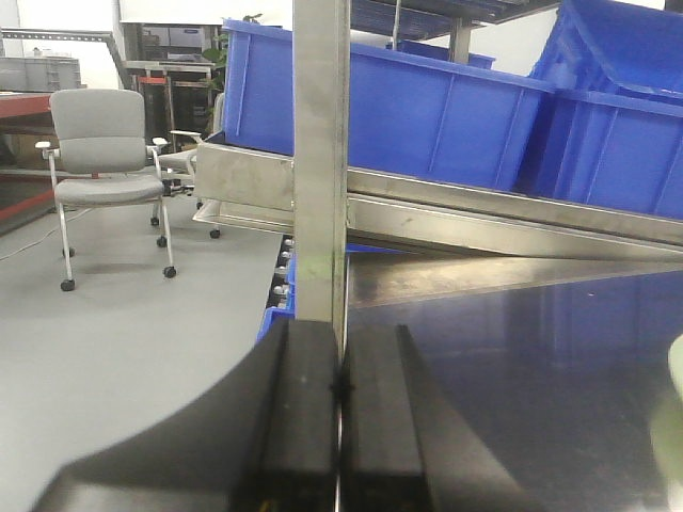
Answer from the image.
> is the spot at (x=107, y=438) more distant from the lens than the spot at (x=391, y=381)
yes
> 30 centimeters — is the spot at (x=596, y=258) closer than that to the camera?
no
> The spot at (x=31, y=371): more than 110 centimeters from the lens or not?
yes
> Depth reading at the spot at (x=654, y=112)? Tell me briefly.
Roughly 68.2 centimeters.
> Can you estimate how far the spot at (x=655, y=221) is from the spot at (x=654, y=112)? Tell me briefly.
Somewhere around 14.0 centimeters.
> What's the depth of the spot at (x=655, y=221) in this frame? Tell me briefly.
Somewhere near 68.9 centimeters.
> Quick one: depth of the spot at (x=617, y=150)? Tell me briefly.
70.0 centimeters.
